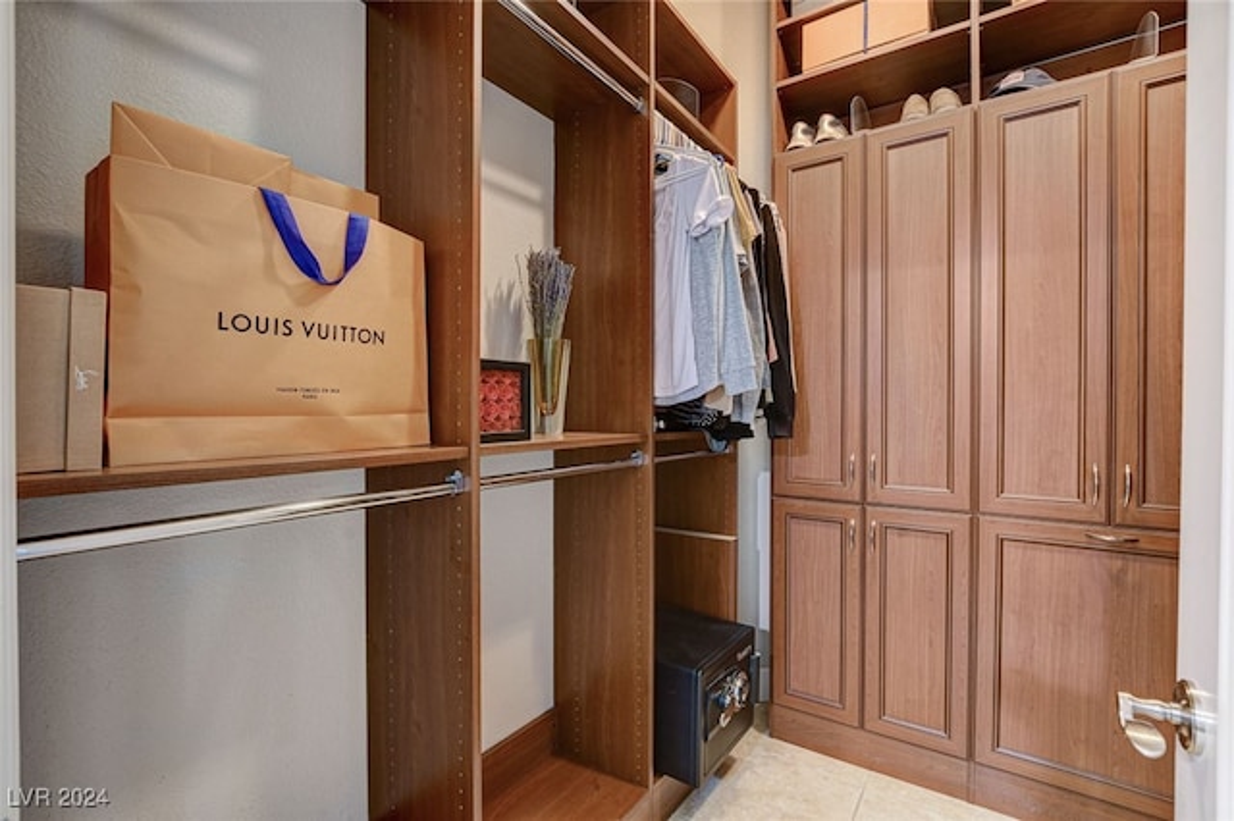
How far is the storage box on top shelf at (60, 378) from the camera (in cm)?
69.0
